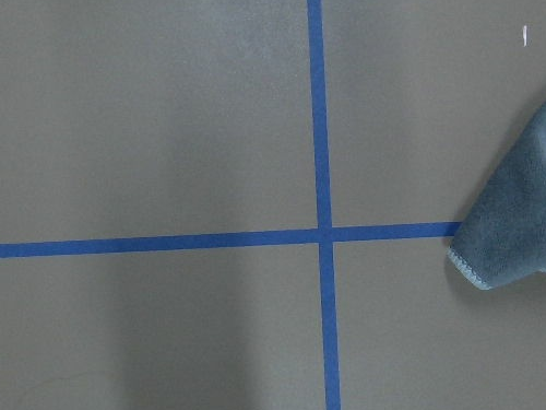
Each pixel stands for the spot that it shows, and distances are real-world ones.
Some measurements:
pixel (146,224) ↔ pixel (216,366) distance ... 11.2 centimeters
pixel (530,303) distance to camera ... 35.0 centimeters
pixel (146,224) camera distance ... 36.2 centimeters
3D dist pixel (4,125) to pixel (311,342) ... 27.5 centimeters
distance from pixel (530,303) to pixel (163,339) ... 25.6 centimeters
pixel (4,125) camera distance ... 37.1 centimeters
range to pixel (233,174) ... 36.2 centimeters
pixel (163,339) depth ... 35.6 centimeters
